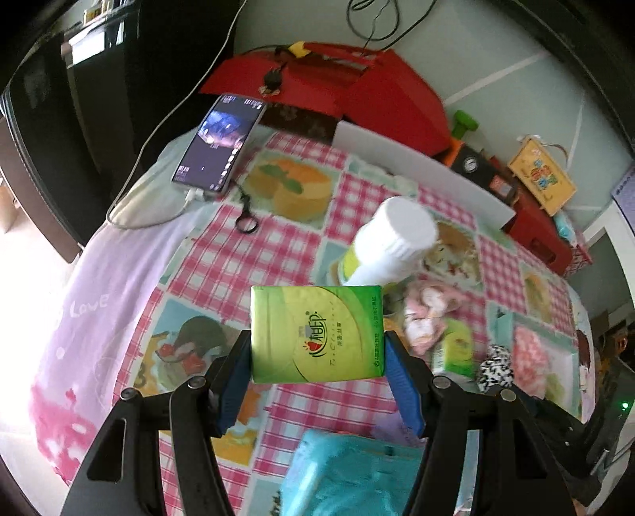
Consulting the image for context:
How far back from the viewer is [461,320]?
10.14 inches

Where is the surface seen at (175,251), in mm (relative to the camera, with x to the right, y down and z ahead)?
(-142, -22, 215)

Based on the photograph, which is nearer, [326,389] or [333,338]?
[333,338]

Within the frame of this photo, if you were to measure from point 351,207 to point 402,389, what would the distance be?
0.253m

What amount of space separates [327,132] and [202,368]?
0.527 metres

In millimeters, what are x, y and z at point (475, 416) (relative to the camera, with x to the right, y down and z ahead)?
(51, 46, 56)

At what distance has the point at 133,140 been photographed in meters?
0.424

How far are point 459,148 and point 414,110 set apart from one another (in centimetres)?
10.2

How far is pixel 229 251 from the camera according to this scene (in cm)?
23.2

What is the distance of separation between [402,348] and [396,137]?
39.3 cm

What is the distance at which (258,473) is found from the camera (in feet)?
0.477

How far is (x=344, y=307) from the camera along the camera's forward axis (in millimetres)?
109

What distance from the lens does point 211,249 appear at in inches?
8.90

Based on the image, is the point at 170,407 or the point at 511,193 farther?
the point at 511,193

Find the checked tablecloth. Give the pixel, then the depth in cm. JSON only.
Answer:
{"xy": [278, 243], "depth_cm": 25.2}

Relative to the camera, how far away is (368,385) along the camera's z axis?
0.201 m

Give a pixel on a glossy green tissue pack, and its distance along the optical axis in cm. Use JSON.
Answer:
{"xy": [316, 333], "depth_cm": 10.4}

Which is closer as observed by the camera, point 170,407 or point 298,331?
point 170,407

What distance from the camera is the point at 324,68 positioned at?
37.9 centimetres
